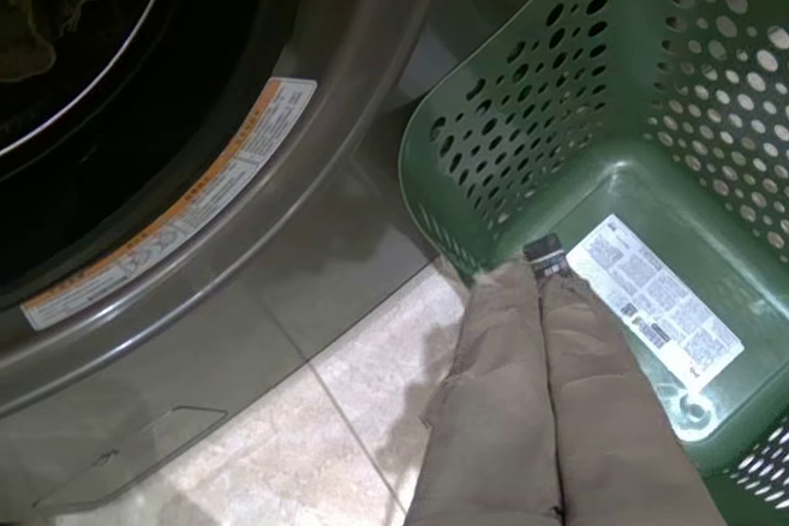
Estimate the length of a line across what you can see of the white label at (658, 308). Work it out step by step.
Actual size ≈ 18.7 cm
Opposite edges: (587, 237), (720, 370)
Size in the image = √((720 - 587)² + (370 - 237)²) = 188 px
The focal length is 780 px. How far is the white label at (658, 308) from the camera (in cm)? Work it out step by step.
Depth = focal length · actual size / size in the image = 780 · 18.7 / 188 = 77.6 cm
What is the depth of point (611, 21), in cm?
60.2
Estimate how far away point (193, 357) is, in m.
0.62
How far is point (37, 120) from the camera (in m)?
0.49
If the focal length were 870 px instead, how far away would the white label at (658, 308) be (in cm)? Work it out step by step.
Depth = focal length · actual size / size in the image = 870 · 18.7 / 188 = 86.5 cm
